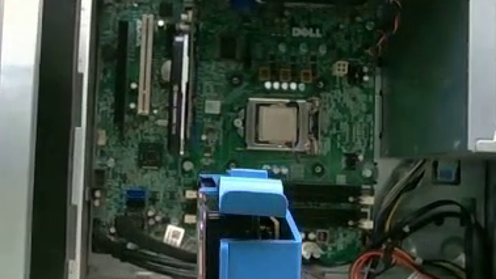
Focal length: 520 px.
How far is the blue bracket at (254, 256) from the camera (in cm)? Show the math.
Actual size ≈ 2.0 cm
Endpoints: (220, 259), (301, 254)
Size in the image = √((301 - 220)² + (259 - 254)²) = 81 px
Distance from the camera = focal length × actual size / size in the image = 520 × 2.0 / 81 = 12.8 cm
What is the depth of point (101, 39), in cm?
45.1
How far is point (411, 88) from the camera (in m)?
0.406
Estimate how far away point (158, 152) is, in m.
0.448
